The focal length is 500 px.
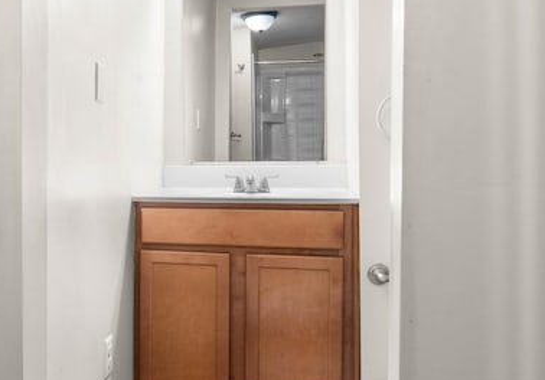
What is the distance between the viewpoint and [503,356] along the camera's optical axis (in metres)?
0.64

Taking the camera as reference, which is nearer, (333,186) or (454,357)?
(454,357)

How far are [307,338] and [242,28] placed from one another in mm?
1485

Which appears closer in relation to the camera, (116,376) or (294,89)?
(116,376)

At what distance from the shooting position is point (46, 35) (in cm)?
101

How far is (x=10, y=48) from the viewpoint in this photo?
90cm

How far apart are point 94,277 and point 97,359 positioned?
0.79 ft

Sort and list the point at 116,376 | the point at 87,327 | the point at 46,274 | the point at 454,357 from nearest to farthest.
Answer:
the point at 454,357 < the point at 46,274 < the point at 87,327 < the point at 116,376

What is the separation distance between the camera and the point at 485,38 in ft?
2.16

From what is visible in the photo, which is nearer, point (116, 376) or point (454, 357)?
point (454, 357)

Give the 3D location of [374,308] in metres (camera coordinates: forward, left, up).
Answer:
(1.48, -0.29, -0.35)

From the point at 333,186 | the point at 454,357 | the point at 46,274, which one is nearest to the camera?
the point at 454,357

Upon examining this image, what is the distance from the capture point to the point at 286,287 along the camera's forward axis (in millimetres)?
1725

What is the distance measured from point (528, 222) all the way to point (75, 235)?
0.97m

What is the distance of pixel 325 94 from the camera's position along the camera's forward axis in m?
2.34

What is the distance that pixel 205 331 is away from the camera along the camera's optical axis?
1741mm

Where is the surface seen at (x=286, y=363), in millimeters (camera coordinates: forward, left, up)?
(1702, -43, -596)

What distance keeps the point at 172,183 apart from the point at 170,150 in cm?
16

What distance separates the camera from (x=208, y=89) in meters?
2.41

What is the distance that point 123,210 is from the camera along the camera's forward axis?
65.8 inches

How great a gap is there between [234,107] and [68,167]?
1.33 meters

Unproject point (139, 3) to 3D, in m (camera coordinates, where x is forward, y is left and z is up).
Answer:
(1.87, 0.51, 0.70)

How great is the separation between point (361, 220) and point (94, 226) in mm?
766
